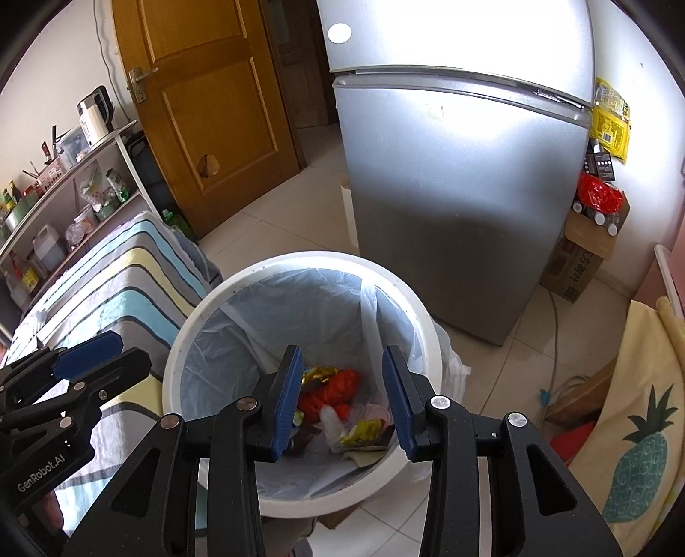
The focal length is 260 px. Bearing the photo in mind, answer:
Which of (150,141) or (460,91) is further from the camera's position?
(150,141)

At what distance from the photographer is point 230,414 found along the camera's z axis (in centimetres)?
7.0

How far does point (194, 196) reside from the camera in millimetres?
1111

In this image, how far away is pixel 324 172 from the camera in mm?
1518

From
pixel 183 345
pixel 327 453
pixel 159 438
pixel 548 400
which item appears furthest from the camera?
pixel 548 400

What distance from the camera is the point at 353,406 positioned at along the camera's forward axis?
30.9cm

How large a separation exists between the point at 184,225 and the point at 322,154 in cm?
111.0

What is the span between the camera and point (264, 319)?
294 mm

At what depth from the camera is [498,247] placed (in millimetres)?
419

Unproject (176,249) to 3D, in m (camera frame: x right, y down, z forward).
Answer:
(-0.325, -0.077, 0.445)

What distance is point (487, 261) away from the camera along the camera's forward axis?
45.9 cm

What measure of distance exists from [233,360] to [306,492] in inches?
7.31

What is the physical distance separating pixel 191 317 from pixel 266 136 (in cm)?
137.0

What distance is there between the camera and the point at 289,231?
113.3 centimetres

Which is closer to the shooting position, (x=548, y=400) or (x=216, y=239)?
(x=548, y=400)

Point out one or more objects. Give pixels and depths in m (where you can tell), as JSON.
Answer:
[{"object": "white round trash bin", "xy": [206, 300], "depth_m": 0.252}, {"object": "cardboard box", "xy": [582, 257]}, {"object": "shelf", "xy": [64, 193]}]

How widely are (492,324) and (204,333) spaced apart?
60.1 cm

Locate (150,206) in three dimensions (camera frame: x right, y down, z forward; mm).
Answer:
(-813, -348, 869)
